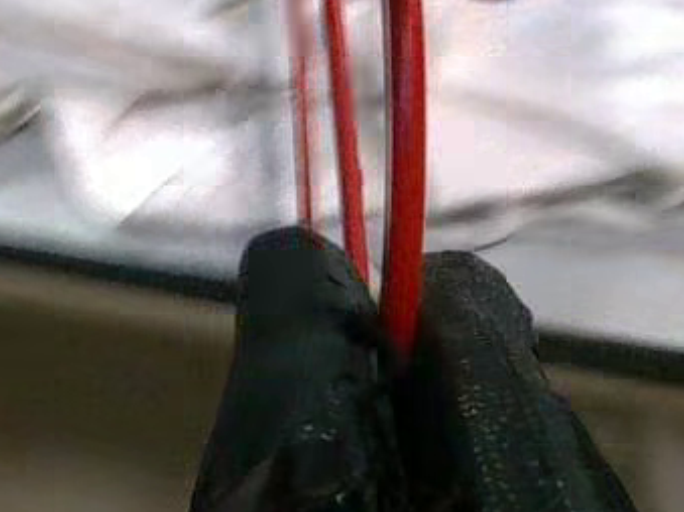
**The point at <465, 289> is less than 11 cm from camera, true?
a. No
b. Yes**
b

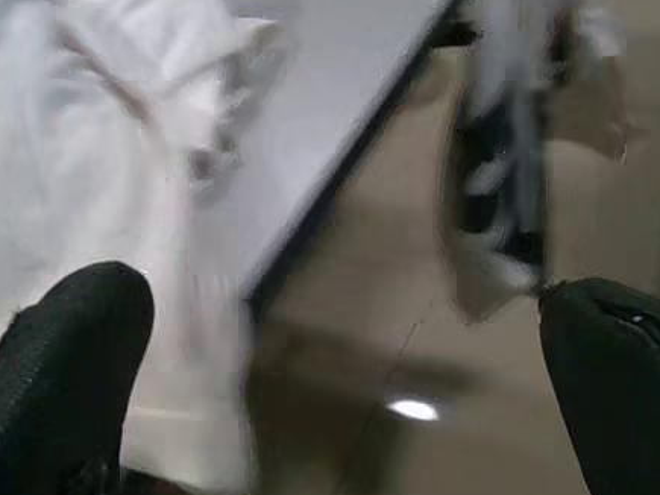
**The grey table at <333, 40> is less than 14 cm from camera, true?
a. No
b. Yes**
a

